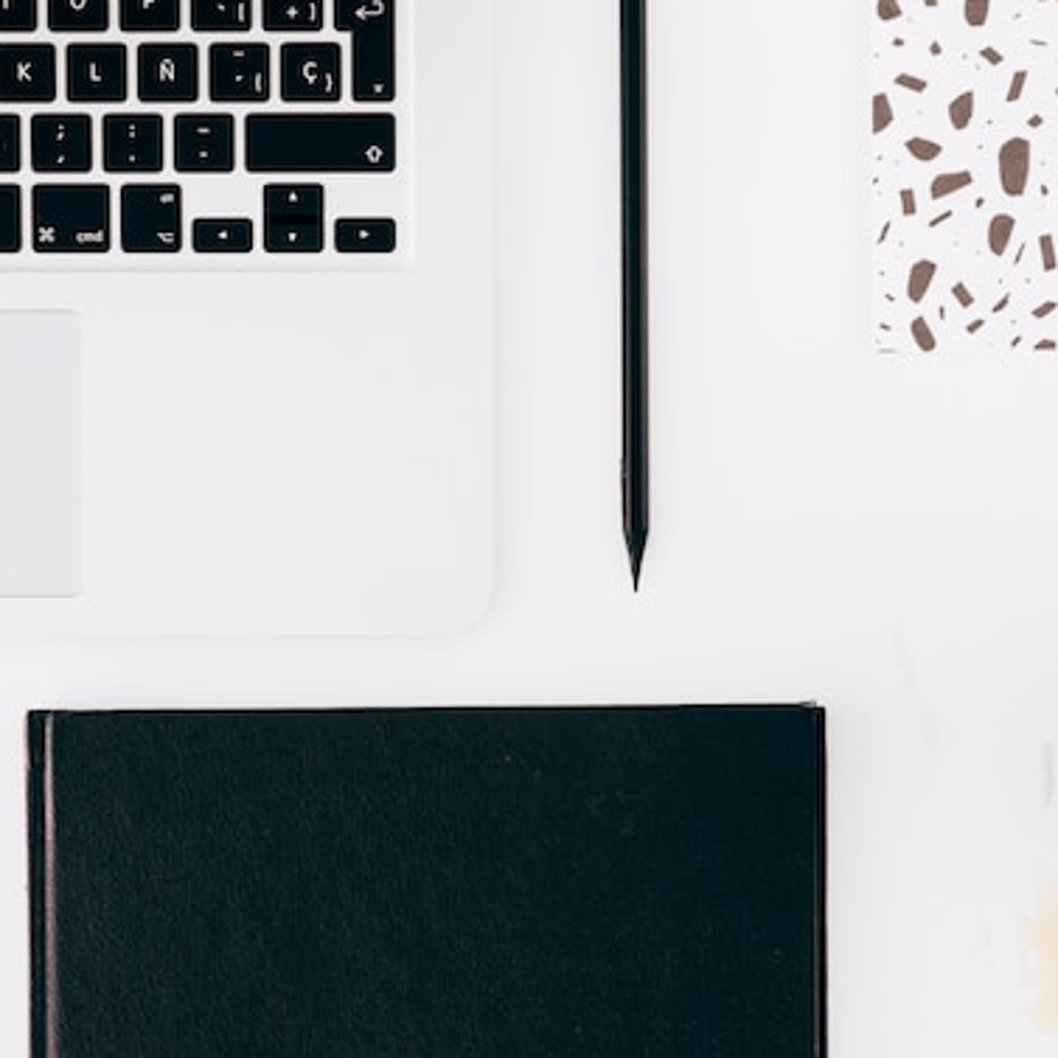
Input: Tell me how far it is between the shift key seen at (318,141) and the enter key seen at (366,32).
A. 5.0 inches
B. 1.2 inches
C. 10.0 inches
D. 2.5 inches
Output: B
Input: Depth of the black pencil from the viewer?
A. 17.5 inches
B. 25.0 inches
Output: B
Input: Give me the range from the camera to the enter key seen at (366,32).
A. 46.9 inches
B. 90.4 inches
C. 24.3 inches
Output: C
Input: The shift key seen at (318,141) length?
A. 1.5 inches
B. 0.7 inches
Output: A
